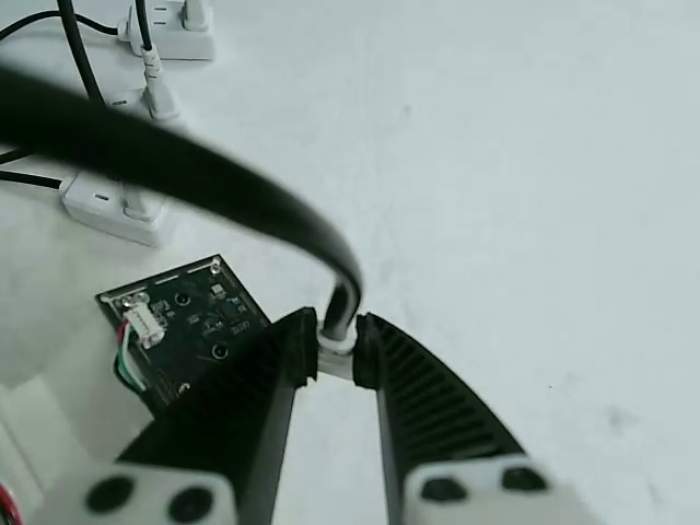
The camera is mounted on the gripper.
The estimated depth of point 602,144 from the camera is 12.7 in.
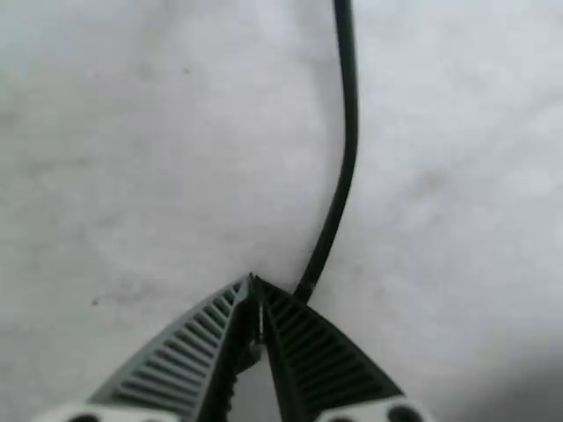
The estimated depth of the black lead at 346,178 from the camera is 3.8 in.
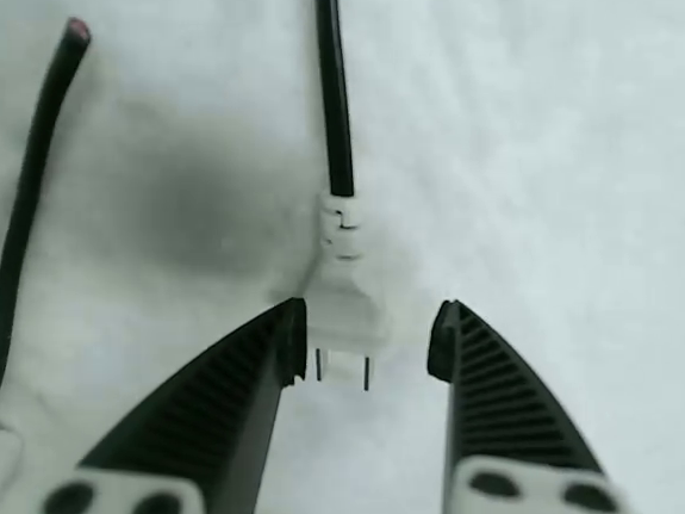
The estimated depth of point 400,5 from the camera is 3.6 in.
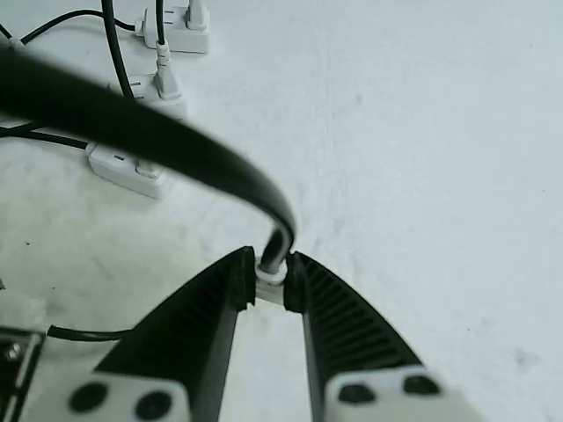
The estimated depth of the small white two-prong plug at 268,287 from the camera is 5.3 in.
